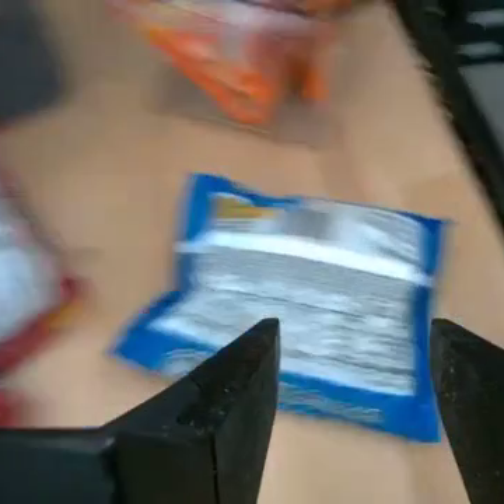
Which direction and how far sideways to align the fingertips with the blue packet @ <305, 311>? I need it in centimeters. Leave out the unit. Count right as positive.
-1.3
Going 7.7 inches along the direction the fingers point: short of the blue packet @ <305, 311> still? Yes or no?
No.
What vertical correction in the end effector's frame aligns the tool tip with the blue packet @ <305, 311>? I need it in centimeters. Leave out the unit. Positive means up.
-4.2
